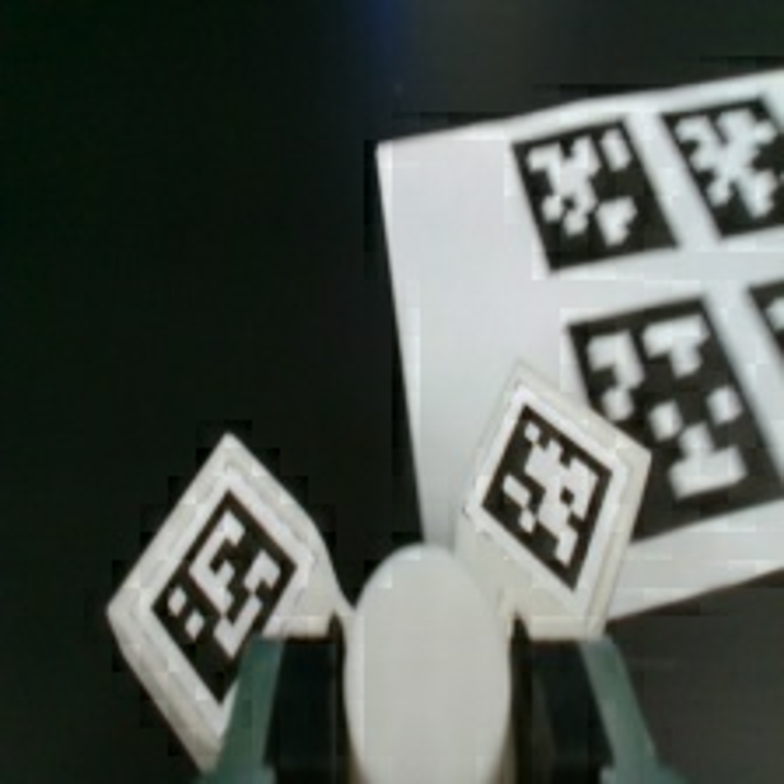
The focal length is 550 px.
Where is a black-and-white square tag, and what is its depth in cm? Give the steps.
Location: (593, 197)
Endpoints: (534, 211), (649, 179)
Apparent size = sqrt((649 - 534)^2 + (211 - 179)^2) = 119 px
Physical size ≈ 4.4 cm
Depth = focal length * physical size / apparent size = 550 * 4.4 / 119 = 20.3 cm
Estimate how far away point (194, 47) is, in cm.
26.0
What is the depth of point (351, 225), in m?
0.199
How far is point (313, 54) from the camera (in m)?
0.253
